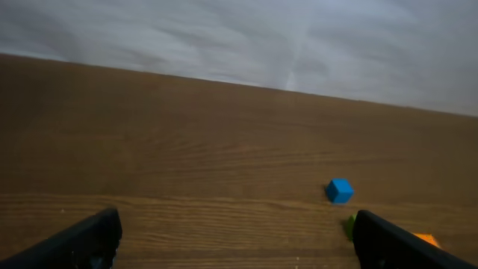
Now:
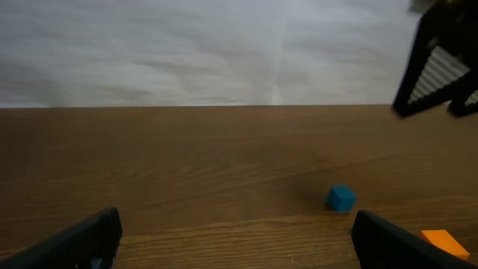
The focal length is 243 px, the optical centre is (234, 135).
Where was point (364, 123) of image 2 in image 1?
[372, 122]
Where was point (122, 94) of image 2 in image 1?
[138, 58]
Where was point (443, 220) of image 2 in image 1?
[430, 225]
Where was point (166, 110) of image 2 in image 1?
[180, 81]
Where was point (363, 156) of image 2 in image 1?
[366, 154]
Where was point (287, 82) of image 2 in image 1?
[304, 70]
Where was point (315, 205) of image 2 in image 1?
[314, 194]
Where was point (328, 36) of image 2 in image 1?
[353, 29]
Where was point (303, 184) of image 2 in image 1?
[305, 172]
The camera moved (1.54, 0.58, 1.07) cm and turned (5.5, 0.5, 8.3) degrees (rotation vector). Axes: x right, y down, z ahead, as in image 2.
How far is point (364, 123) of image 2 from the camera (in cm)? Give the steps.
Same point in image 1: (372, 122)
Lens distortion: small
Without the rotation = (372, 122) rotated by (-5.5, -0.5, -8.3) degrees = (367, 126)
Shift in x = 367 - 364 = 3 px, too small to triangulate
Estimated depth: about 62.6 cm
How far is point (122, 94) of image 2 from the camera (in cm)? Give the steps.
Same point in image 1: (138, 58)
Lens distortion: small
Without the rotation = (138, 58) rotated by (-5.5, -0.5, -8.3) degrees = (129, 97)
Shift in x = 129 - 122 = 7 px, too small to triangulate
Estimated depth: about 57.4 cm
